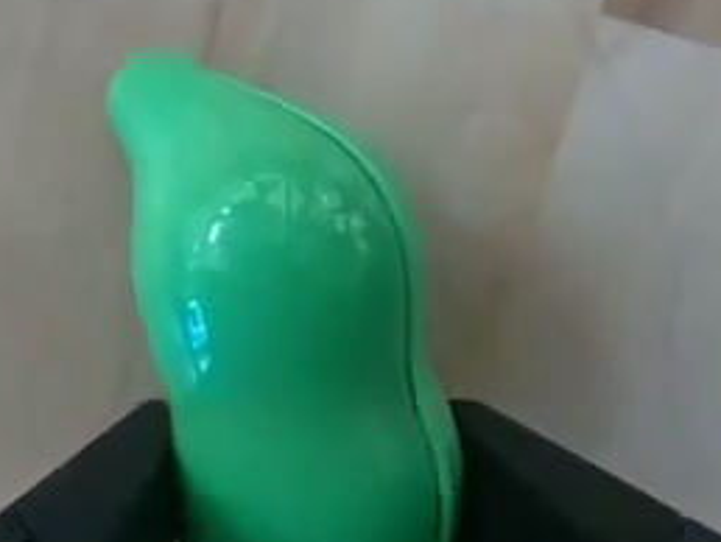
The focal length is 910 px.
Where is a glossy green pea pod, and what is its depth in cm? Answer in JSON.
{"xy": [278, 258], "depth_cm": 8.1}
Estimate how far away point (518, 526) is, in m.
0.083
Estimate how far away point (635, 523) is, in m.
0.073
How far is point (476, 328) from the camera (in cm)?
11.0
